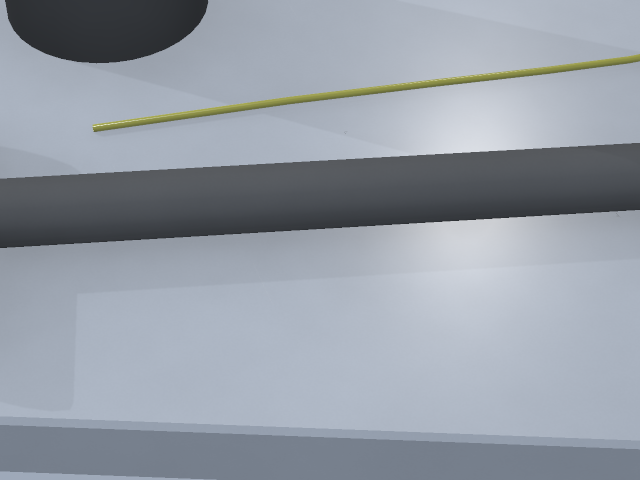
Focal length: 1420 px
For this image, determine the depth of the point at (507, 199). Answer in cm. -> 51.2 centimeters.
depth of the point at (193, 172)
Answer in cm. -> 50.7 centimeters.
Straight-line distance, the point at (254, 180) to the point at (461, 197)? Answer in cm. -> 7.5 centimeters.
How far is the point at (254, 180) from me, looking through this camera? Answer in cm. -> 50.5 centimeters.
Has the point at (461, 197) got more than 26 centimeters of space between it and the camera? -> Yes.
The point at (401, 118) is how far from the camera? Answer in cm. -> 56.9 centimeters.
how far away is the point at (561, 192) from the camera in this shot
Answer in cm. -> 51.2 centimeters.
